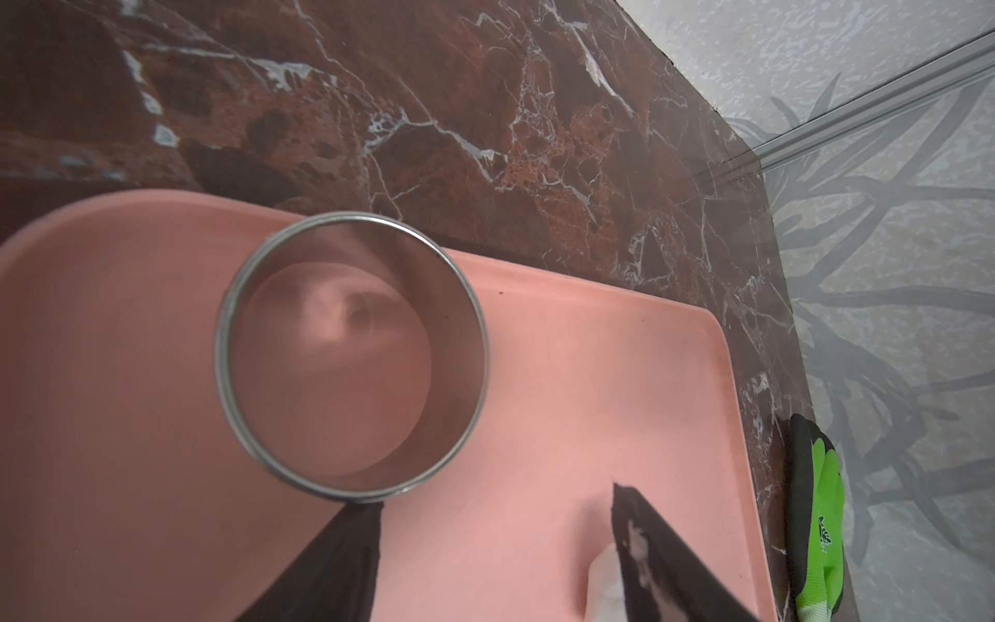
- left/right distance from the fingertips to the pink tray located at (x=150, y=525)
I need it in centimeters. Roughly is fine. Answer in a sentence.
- The lateral move that lines the hand up with the pink tray located at (x=150, y=525) is 8 centimeters to the left.
